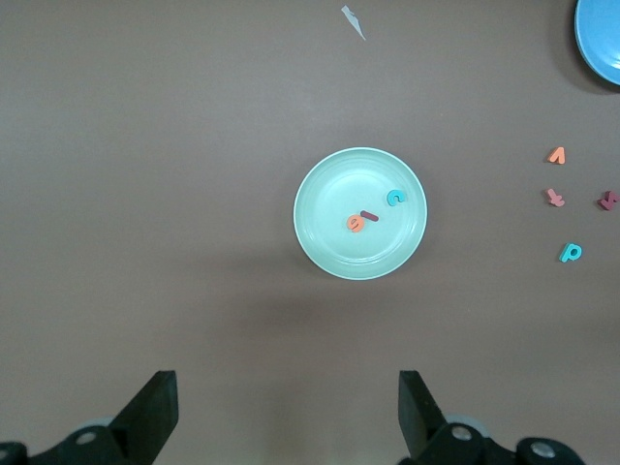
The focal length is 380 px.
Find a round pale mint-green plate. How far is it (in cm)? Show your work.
Location: (352, 181)
Edge pixels: (313, 260), (407, 166)
Apparent span = sqrt((407 - 313)^2 + (260 - 166)^2) = 133 px
True span: about 19.7 cm
Distance from the camera = focal length * true span / apparent span = 380 * 19.7 / 133 = 56.3 cm
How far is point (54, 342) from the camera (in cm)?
62.0
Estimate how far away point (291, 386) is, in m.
0.631
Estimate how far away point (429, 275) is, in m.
0.598
